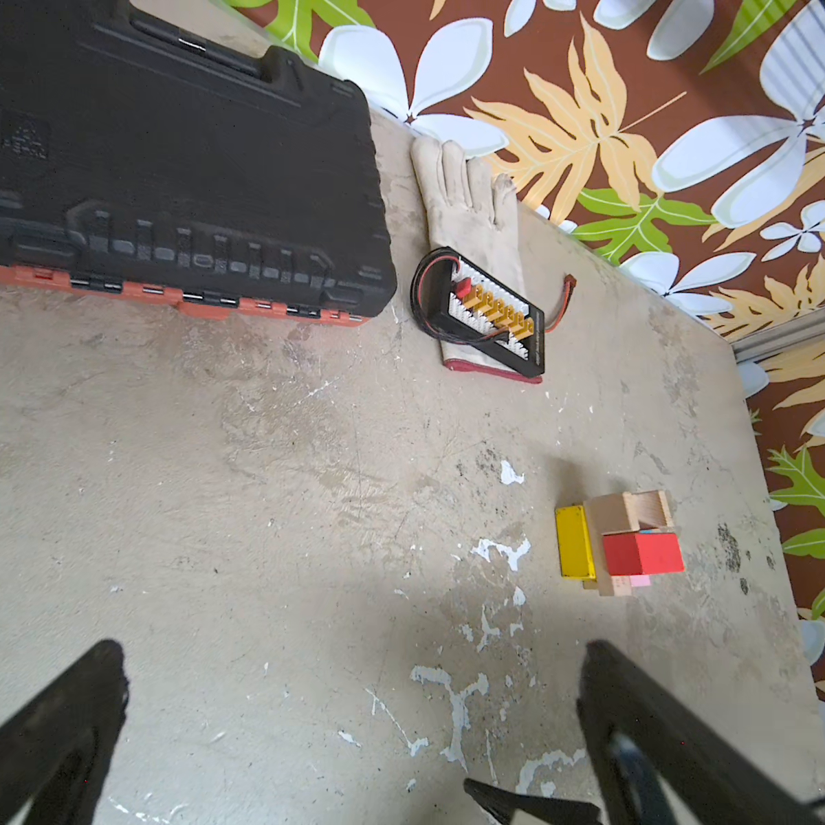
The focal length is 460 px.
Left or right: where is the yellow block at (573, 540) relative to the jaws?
The yellow block at (573, 540) lies to the gripper's right.
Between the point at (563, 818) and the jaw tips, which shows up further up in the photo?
The jaw tips are further up in the photo.
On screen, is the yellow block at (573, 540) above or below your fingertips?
The yellow block at (573, 540) appears above the fingertips in the camera image.
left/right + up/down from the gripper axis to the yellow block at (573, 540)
The in-plane displacement from the gripper axis to the yellow block at (573, 540) amounts to 20.2 centimetres to the right and 19.7 centimetres down.
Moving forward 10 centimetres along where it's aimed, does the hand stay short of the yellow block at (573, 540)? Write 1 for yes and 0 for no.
1
